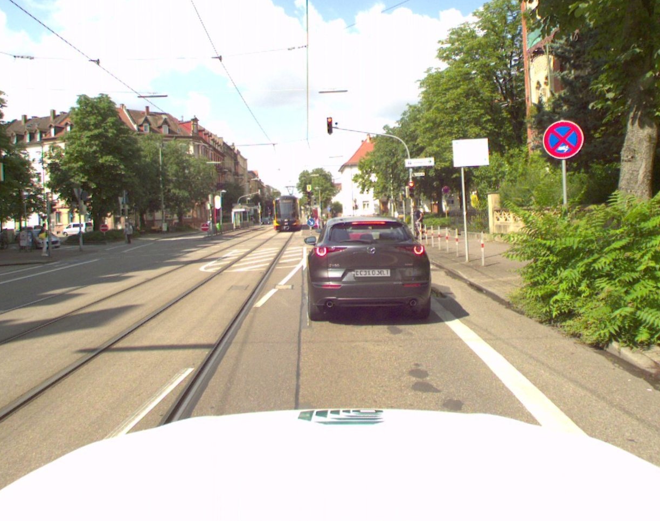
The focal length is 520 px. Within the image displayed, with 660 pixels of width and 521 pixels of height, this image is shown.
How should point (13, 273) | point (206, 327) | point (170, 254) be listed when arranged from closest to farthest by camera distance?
point (206, 327)
point (13, 273)
point (170, 254)

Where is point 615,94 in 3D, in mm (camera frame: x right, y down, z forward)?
(4054, -2338, 7213)

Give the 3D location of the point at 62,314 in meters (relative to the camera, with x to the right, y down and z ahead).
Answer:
(-4.58, 0.89, 9.13)

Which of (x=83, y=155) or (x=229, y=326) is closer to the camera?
(x=229, y=326)

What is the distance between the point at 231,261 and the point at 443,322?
12.1 m

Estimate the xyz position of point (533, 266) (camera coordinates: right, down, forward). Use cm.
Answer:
(313, 6, 807)

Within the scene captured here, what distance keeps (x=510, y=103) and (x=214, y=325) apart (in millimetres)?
30746

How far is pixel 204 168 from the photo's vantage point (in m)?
70.3

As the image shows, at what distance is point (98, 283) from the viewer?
13.6 m

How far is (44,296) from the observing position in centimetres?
1176

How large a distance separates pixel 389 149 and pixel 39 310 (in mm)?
39375

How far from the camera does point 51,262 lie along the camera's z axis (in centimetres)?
2539

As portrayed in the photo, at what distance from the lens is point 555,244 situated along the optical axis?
6.98m

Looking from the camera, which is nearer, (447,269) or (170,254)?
(447,269)

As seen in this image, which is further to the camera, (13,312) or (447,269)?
(447,269)

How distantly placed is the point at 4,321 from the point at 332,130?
19.8 m

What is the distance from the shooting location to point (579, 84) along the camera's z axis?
35.3 ft

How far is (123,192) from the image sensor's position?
155ft

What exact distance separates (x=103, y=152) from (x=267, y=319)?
144ft

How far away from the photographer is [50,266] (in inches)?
921

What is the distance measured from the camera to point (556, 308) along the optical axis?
23.1 ft

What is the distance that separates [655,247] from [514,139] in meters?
30.1

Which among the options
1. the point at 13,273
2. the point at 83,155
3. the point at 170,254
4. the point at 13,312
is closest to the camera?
the point at 13,312
